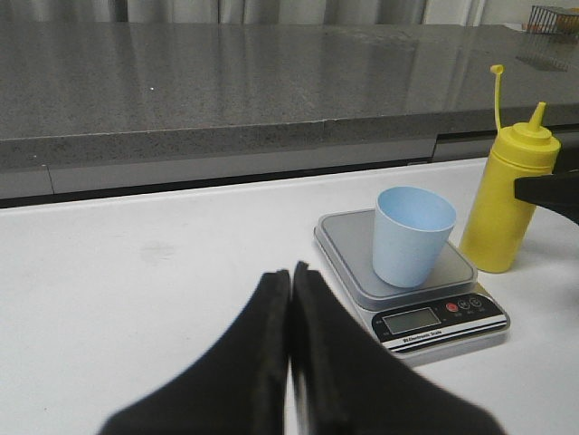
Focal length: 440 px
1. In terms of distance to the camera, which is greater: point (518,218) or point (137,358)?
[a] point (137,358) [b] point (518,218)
b
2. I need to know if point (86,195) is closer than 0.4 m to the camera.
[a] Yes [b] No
b
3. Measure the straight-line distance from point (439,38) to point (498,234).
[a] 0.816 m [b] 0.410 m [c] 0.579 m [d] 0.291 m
a
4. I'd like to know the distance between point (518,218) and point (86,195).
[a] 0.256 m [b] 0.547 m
b
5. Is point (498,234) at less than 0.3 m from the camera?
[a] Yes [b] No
b
